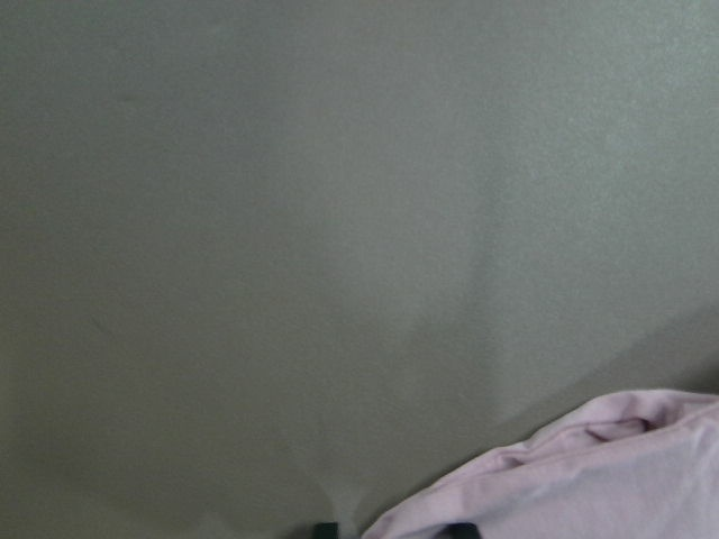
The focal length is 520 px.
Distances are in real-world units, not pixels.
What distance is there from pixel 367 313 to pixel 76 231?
0.089 metres

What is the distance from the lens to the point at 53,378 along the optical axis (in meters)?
0.150

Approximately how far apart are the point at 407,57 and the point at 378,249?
0.199ft

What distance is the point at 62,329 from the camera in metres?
0.151

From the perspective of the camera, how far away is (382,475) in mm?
158

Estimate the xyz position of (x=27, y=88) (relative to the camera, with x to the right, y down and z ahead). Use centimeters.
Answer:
(-9.7, -5.4, 15.2)

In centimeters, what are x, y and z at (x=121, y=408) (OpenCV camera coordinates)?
(-6.9, 3.9, 15.2)

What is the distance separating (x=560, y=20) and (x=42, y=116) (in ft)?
0.531

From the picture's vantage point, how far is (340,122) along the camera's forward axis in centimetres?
16.0

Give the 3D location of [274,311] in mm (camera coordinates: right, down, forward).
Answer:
(-26, 12, 157)

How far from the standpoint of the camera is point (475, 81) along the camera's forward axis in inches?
6.48

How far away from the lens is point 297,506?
0.155 metres

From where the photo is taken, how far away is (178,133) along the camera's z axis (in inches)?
6.12

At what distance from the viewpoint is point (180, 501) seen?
152mm

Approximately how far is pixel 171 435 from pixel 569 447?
0.119m

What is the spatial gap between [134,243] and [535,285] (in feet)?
0.402

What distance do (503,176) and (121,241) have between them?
11.8 centimetres

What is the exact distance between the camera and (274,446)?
15.5 cm
